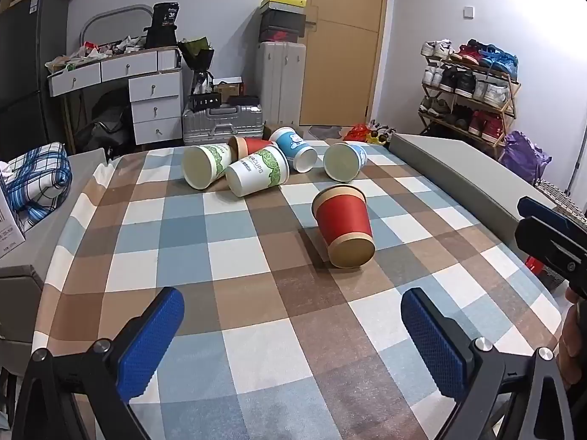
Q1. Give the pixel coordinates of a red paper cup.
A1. <343, 226>

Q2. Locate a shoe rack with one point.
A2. <478, 100>

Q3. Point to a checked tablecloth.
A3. <249, 309>

